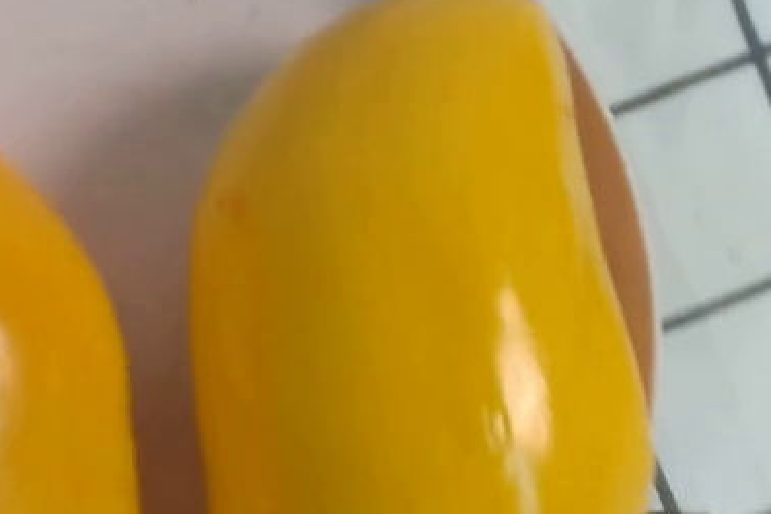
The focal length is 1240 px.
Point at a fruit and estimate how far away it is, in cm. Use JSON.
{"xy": [422, 393], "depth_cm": 16.0}
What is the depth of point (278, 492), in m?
0.168
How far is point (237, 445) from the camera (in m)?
0.174
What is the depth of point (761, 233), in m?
0.230
